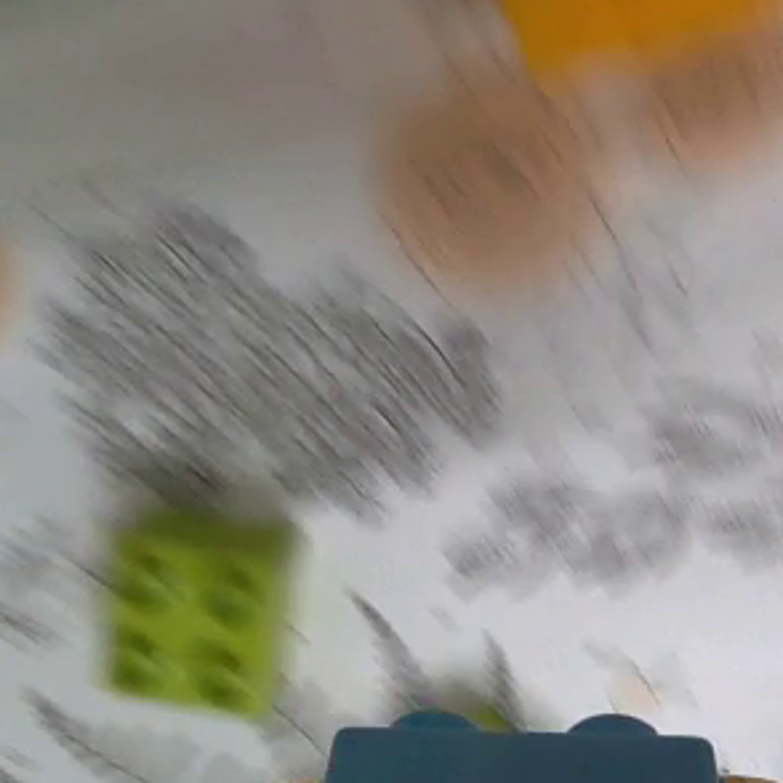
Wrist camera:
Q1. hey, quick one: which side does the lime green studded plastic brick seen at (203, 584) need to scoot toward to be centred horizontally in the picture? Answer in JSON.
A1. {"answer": "right"}

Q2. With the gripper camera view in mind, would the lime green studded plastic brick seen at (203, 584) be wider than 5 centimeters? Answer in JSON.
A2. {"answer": false}

